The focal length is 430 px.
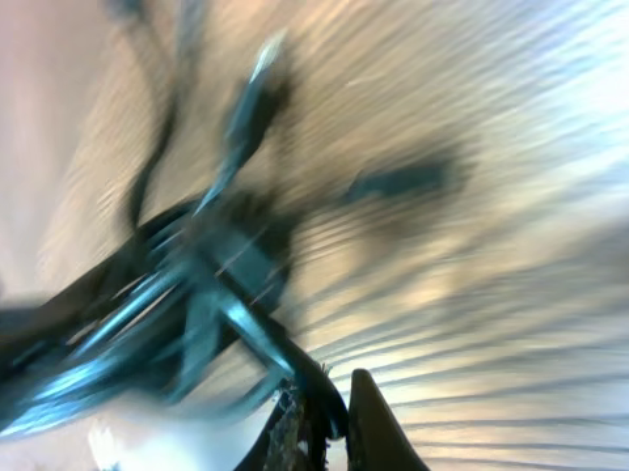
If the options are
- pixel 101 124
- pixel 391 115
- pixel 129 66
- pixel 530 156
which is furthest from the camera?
pixel 101 124

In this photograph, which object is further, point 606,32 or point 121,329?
point 121,329

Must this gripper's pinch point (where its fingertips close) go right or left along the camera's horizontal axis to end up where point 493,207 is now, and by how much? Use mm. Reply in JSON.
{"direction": "right", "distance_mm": 40}

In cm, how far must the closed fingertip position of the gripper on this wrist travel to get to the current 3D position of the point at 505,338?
5.2

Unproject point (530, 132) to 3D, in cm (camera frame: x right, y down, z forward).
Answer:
(5.1, -2.4, 9.6)

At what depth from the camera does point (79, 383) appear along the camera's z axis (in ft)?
0.432

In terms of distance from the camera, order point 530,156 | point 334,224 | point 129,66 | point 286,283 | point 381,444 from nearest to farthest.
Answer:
point 381,444 → point 530,156 → point 334,224 → point 286,283 → point 129,66

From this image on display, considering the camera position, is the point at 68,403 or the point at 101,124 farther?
the point at 101,124

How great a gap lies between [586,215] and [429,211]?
0.137ft

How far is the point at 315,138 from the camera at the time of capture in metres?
0.149

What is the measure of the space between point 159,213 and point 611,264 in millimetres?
242

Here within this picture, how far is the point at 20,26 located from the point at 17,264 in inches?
21.91

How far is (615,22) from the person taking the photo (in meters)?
0.078

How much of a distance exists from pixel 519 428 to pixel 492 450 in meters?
0.016

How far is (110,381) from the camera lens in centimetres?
13.5

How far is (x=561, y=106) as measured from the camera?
90mm

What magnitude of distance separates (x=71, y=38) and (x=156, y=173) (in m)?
0.124

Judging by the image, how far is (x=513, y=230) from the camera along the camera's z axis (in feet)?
0.347

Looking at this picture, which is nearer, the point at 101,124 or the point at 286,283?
the point at 286,283

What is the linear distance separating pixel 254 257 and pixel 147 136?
0.374 feet

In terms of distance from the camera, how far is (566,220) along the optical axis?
95mm

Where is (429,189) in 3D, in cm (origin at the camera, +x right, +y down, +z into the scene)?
(3.3, -1.3, 12.1)

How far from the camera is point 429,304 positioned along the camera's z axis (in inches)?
5.23

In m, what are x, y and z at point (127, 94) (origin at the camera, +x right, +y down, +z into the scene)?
(-0.107, -0.082, 0.253)

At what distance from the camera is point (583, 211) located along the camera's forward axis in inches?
3.63

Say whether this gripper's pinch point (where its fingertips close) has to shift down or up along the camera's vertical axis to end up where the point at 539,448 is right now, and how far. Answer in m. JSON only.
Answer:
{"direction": "down", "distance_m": 0.027}

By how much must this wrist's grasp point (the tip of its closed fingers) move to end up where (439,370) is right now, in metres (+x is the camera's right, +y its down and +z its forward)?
(0.035, 0.010, 0.043)
